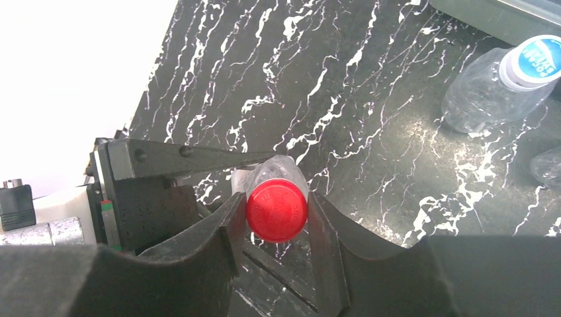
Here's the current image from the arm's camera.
The red cap at pixel [277, 205] stays put; if you carried the blue label there, would you move it right or left across the image?
Left.

Toward the blue label in the image: is the red cap at pixel [277, 205] moved up or down?
Up.

